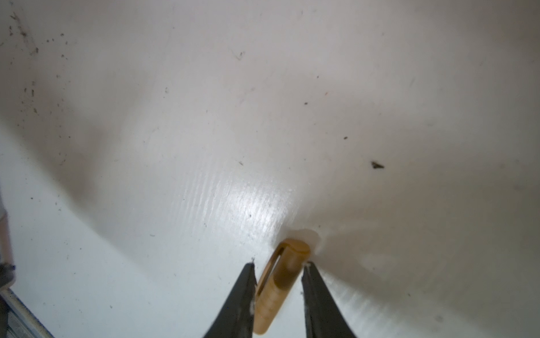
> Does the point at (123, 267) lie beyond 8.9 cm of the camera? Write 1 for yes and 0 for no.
1
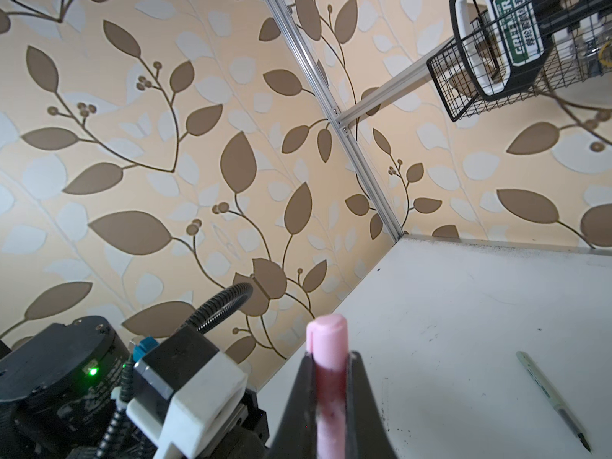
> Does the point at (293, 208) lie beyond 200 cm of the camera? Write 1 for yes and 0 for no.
0
